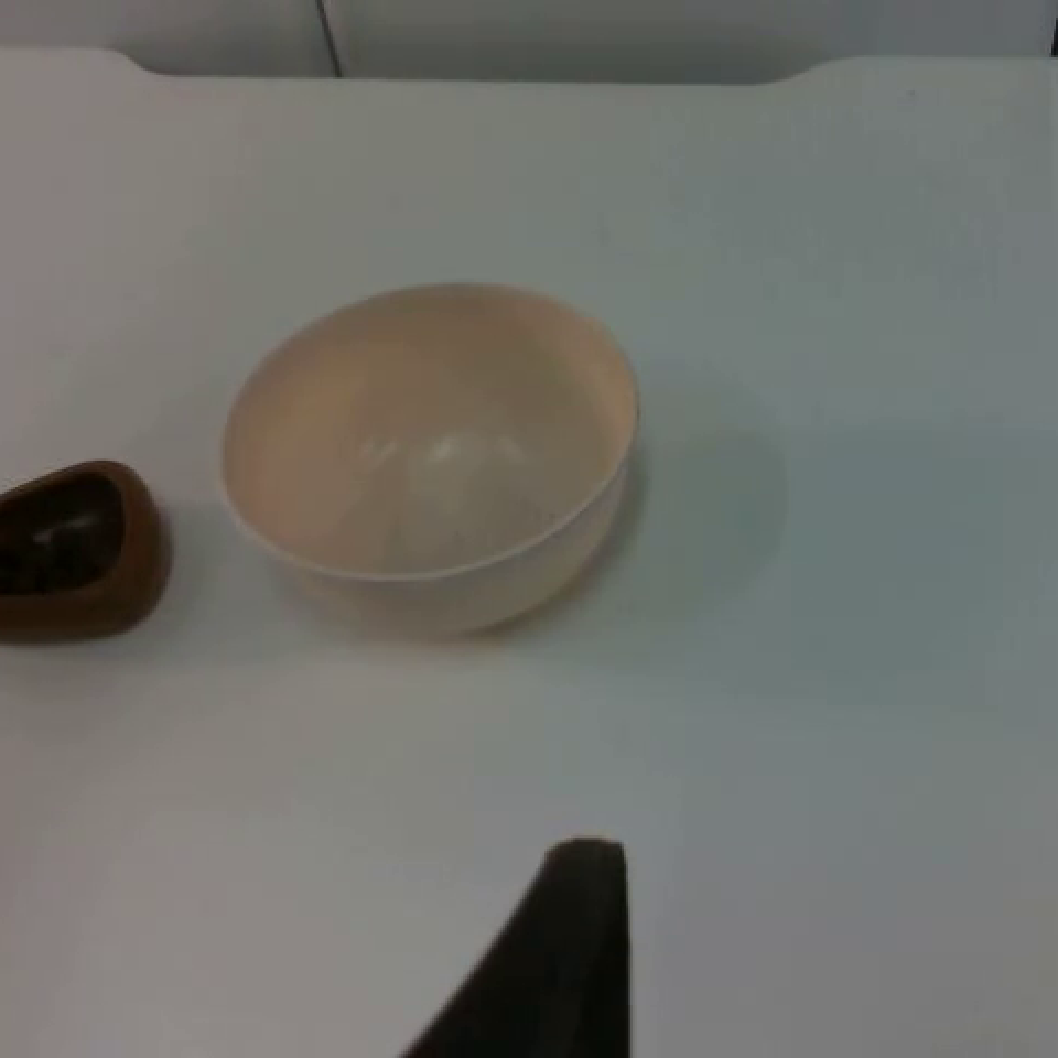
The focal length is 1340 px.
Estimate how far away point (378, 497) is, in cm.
53.2
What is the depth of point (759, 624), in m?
0.482
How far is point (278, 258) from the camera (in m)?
0.642
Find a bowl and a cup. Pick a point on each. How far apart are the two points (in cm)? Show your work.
Bowl: pixel (430, 450), depth ≈ 54.3 cm
Cup: pixel (67, 554), depth ≈ 51.4 cm
Gap in the image plane ≈ 13.8 cm
Depth gap = 54.3 - 51.4 = 2.9 cm
Straight-line distance = √(gap in the image plane² + depth gap²) = √(13.8² + 2.9²) = 14.1 cm
